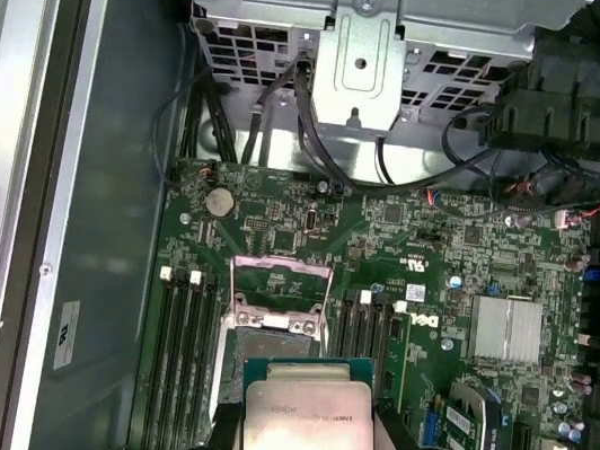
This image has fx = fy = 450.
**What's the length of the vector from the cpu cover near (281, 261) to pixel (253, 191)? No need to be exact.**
54mm

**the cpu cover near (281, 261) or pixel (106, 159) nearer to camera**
pixel (106, 159)

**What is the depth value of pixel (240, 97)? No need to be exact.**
347mm

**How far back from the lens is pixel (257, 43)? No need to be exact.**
276mm

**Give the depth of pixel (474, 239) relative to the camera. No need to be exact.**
322mm

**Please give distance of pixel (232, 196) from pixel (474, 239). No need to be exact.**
174mm

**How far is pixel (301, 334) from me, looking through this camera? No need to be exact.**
307mm

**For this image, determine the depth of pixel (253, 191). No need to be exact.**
322mm

